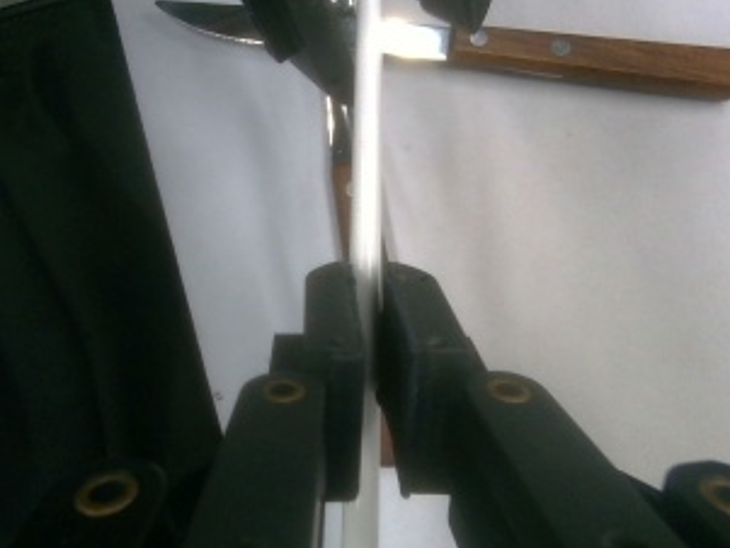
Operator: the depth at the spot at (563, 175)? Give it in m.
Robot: Approximately 0.187 meters
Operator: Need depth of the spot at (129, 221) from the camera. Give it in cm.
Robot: Approximately 22.9 centimeters
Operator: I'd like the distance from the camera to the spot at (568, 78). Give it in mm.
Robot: Approximately 189 millimeters
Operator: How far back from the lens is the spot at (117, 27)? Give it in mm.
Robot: Approximately 189 millimeters
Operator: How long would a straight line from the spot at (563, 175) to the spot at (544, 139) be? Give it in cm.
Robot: Approximately 1.4 centimeters
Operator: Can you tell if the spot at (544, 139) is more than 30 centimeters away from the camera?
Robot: No
